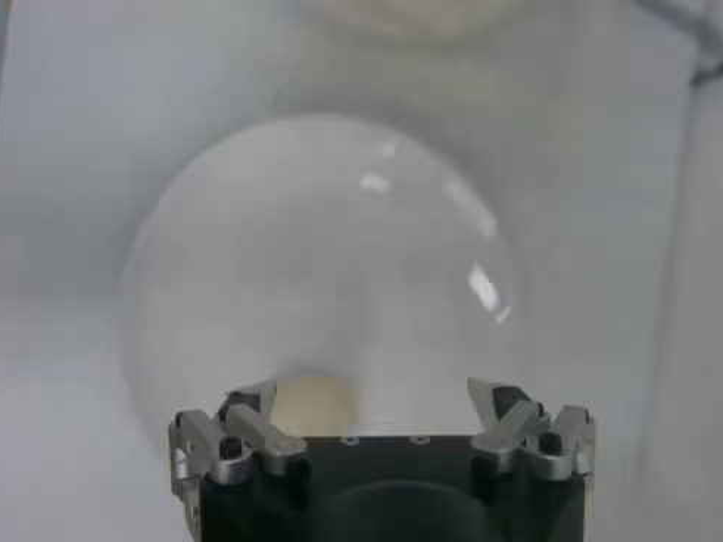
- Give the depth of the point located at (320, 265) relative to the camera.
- 0.380 metres
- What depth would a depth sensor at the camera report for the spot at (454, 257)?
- 0.402 metres
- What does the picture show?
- A robot gripper is seen from above a round, shiny, whitish object holding a small pale yellow item, on a light grey surface.
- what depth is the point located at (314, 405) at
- 0.381 metres
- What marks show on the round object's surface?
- It has a few bright white glints of reflected light on its right side.
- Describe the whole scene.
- A gripper with metal fingers and a dark body reaches in from the bottom edge over a pale grey surface. A shiny, round, whitish object like a plate or bowl lies in the middle, with a pale yellowish piece near its lower edge. Another pale, rounded object is partly visible at the top.
